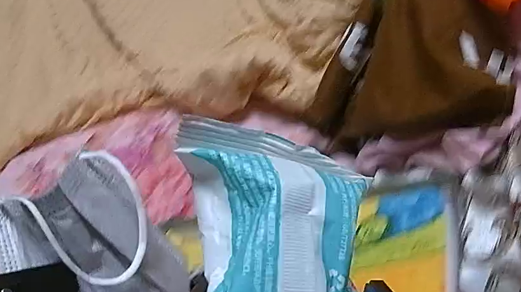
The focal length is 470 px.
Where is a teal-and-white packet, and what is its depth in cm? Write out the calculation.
Location: (275, 208)
Opposite edges: (202, 249), (354, 233)
Apparent size = √((354 − 202)² + (249 − 233)²) = 153 px
Real size ≈ 4.2 cm
Distance from the camera = focal length × real size ÷ apparent size = 470 × 4.2 ÷ 153 = 12.9 cm
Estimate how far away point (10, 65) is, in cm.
76.6
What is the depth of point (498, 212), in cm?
34.6
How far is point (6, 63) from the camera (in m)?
0.766
